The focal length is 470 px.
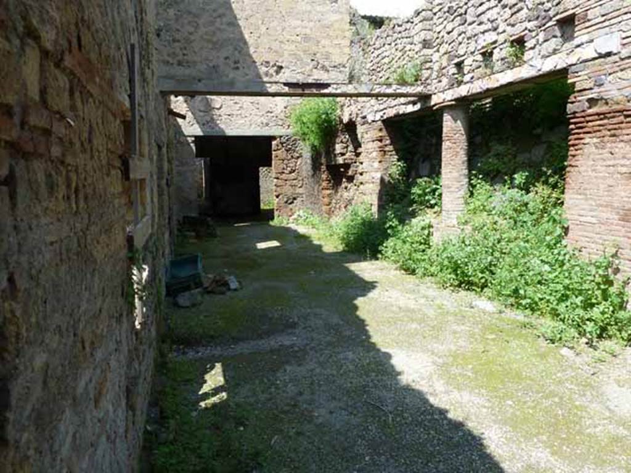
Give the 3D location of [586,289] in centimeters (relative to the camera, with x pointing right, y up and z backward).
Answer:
(283, -55, -496)

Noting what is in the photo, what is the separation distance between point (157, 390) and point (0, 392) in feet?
9.64

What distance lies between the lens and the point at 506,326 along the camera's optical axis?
511 centimetres

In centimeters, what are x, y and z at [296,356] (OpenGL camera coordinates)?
(-18, -112, -442)

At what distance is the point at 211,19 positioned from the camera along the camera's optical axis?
1214 centimetres

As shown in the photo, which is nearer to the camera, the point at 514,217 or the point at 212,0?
the point at 514,217

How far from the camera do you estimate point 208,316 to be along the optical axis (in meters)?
5.55

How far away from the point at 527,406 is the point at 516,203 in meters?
3.99

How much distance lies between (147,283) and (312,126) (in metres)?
10.1

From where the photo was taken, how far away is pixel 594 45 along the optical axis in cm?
509

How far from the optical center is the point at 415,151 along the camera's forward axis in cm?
1022

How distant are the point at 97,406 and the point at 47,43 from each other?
122cm

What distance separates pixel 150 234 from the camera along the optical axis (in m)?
3.88

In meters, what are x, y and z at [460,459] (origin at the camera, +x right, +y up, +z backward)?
(0.87, -1.34, -2.86)

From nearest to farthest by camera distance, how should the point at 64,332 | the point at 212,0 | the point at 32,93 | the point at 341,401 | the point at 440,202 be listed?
the point at 32,93
the point at 64,332
the point at 341,401
the point at 440,202
the point at 212,0

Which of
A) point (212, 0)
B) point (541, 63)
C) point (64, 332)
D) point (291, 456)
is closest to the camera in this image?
point (64, 332)

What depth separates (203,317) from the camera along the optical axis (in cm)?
549

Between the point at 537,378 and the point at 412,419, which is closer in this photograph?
the point at 412,419

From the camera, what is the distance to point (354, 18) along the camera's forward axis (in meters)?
13.3

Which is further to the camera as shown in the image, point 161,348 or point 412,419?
point 161,348

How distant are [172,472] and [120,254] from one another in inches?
49.8

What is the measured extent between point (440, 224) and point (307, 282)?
255cm

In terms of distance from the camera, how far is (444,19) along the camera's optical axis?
25.7 feet
